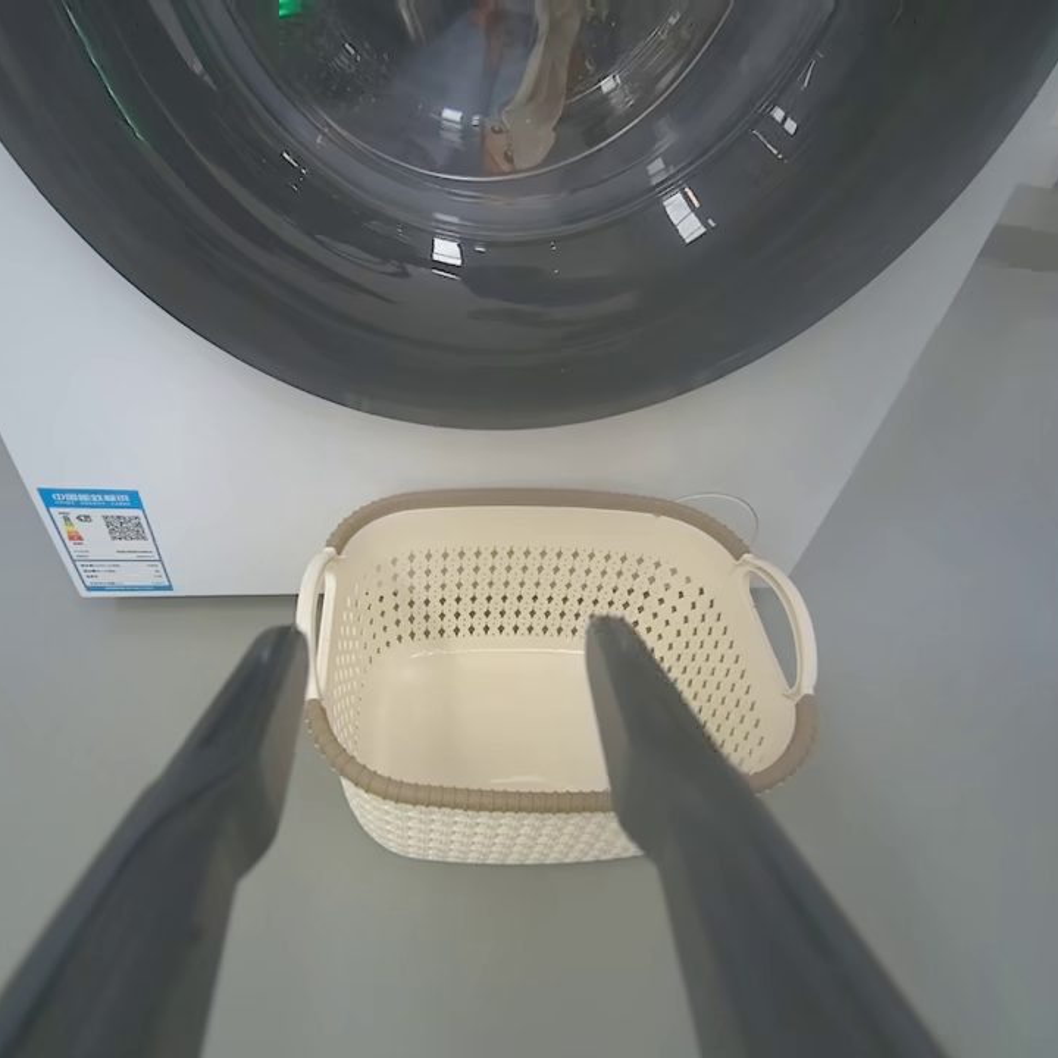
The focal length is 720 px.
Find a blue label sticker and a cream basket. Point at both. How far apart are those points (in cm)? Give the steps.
Blue label sticker: pixel (97, 516), depth ~ 48.8 cm
Cream basket: pixel (463, 578), depth ~ 52.6 cm
Difference across the image ~ 25.4 cm
Depth difference = 52.6 - 48.8 = 3.8 cm
Distance = sqrt(difference across the image**2 + depth difference**2) = sqrt(25.4**2 + 3.8**2) = 25.7 cm
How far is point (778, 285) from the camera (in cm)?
34.3
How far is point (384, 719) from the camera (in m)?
0.51
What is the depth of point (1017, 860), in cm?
46.0
